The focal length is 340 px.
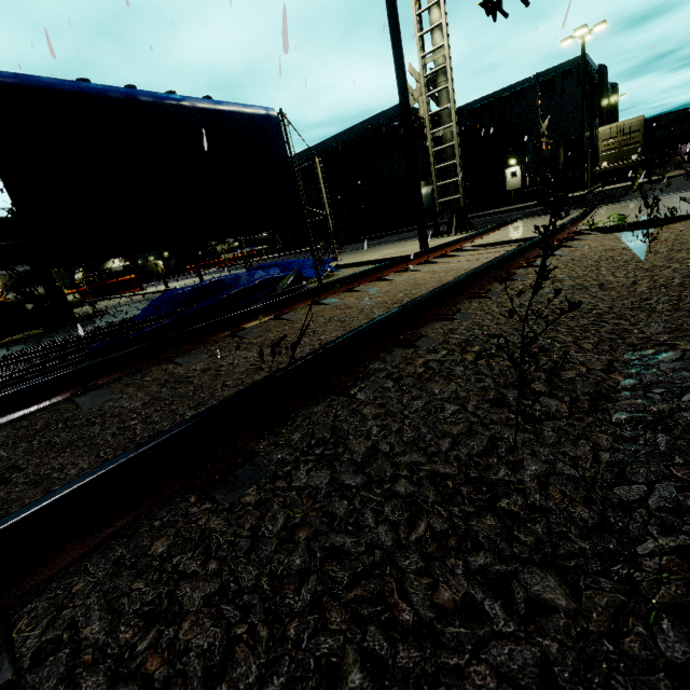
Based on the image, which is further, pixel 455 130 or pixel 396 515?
pixel 455 130

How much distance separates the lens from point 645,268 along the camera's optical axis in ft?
10.7

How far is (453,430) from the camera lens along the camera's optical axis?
137 centimetres

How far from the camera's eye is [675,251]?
11.6ft

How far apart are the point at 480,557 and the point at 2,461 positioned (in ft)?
8.00

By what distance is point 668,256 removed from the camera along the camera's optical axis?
3.45 metres

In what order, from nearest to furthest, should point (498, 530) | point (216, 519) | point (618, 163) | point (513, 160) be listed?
point (498, 530) < point (216, 519) < point (618, 163) < point (513, 160)

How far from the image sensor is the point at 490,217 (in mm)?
24578

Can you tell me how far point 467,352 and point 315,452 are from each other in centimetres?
112

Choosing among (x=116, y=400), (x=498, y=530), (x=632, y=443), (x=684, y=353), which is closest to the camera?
(x=498, y=530)

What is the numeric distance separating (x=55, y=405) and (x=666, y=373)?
3.78 m

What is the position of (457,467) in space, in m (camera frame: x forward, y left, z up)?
(1.19, -0.39, -0.42)

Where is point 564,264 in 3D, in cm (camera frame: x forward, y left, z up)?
(383, -243, 89)

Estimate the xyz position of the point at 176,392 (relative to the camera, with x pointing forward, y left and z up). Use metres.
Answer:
(2.36, 1.15, -0.33)

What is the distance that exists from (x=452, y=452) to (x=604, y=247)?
4.89 metres

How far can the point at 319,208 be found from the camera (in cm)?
4238

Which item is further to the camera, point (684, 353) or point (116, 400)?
point (116, 400)

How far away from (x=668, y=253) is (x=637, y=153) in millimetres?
29969

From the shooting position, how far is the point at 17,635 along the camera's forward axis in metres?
0.85

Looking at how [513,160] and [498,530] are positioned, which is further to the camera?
[513,160]

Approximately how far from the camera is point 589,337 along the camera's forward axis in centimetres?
202

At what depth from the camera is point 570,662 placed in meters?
0.70

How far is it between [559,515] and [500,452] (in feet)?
0.90
